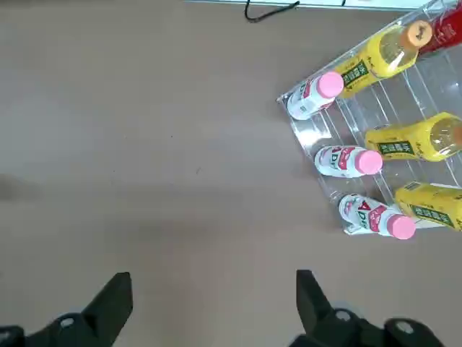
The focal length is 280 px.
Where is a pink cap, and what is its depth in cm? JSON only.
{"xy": [329, 87], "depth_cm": 43.7}
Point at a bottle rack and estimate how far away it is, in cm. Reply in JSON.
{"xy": [339, 123], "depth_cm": 63.1}
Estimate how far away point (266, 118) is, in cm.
63.3
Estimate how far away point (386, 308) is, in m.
0.666
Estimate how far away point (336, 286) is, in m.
0.661
